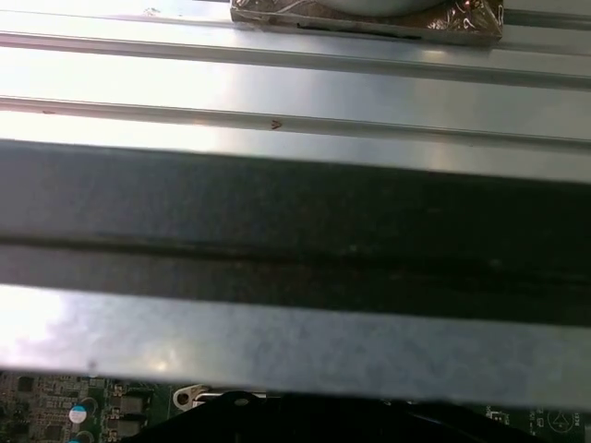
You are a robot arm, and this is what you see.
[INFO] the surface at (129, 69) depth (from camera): 0.213 meters
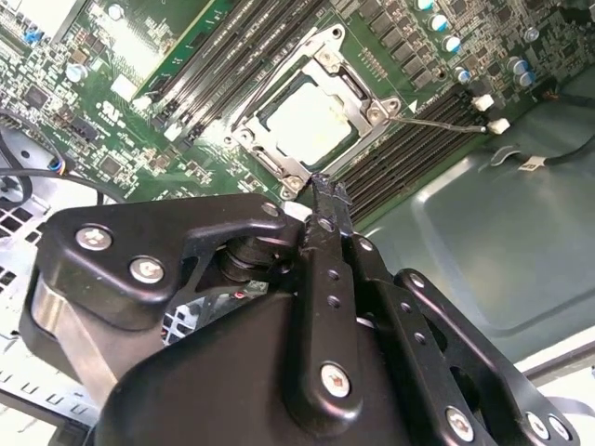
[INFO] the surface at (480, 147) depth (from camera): 0.246 meters
